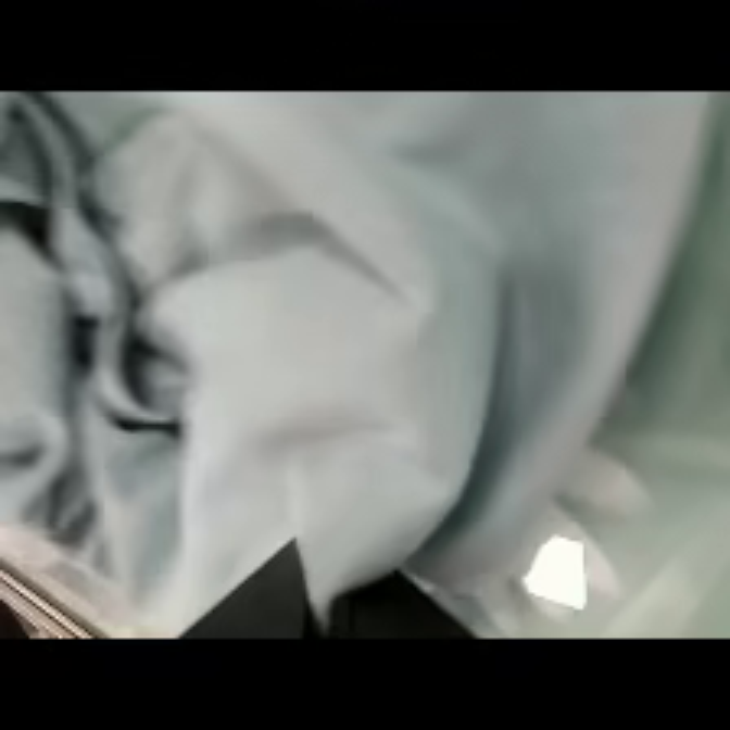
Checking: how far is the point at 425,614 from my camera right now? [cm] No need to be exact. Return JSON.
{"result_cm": 14}
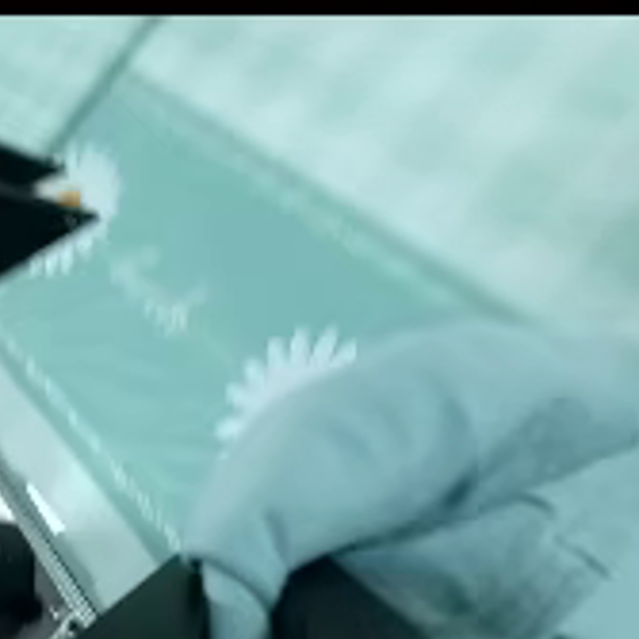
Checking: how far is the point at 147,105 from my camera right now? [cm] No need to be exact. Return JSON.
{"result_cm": 72}
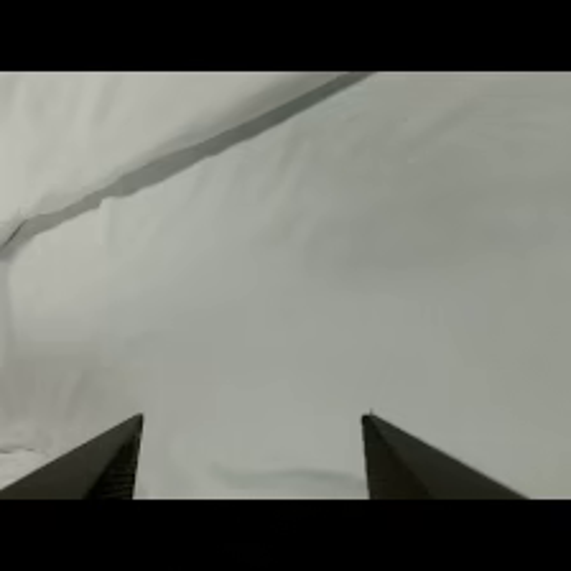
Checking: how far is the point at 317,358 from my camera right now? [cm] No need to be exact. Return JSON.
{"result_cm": 31}
